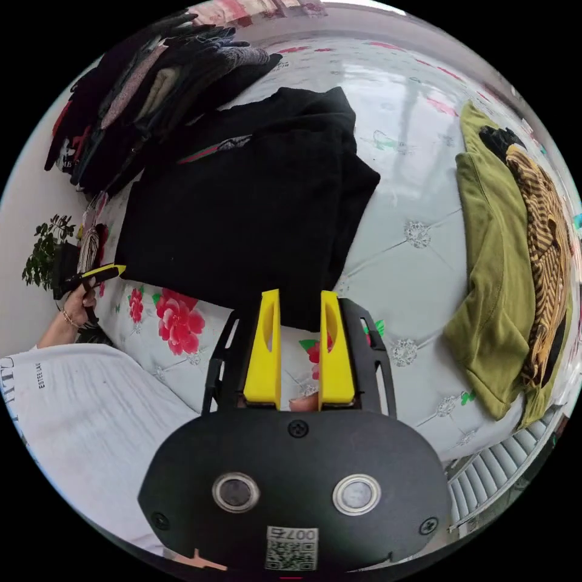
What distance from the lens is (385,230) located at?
0.171 m

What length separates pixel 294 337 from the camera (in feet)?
0.650

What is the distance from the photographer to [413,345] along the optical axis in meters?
0.162

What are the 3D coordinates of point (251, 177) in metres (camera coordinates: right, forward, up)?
(-0.059, 0.206, 0.171)

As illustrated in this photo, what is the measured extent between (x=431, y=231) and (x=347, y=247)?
0.111 metres

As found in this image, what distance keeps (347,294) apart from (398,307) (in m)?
0.060

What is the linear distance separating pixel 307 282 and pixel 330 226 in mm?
69

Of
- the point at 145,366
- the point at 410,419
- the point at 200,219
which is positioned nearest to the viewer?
the point at 410,419

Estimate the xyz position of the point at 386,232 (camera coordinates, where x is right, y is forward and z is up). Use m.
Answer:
(0.109, 0.170, 0.074)

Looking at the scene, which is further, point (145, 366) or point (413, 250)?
point (145, 366)

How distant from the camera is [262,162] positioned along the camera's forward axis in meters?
0.203

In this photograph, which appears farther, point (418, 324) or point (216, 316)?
point (216, 316)

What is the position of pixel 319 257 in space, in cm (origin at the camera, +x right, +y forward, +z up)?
(3.1, 18.4, 4.3)

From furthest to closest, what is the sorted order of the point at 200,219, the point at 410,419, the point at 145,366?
the point at 145,366 → the point at 200,219 → the point at 410,419

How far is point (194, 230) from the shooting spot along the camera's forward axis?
8.65 inches

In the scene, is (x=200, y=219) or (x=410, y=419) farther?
(x=200, y=219)

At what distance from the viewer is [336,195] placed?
0.585 ft

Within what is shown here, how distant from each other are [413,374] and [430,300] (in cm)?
9.0

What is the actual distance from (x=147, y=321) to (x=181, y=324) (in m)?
0.120

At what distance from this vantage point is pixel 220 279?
212 mm

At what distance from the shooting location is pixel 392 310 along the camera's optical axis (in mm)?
170

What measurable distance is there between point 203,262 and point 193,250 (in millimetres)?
28

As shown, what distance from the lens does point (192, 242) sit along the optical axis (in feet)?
0.721
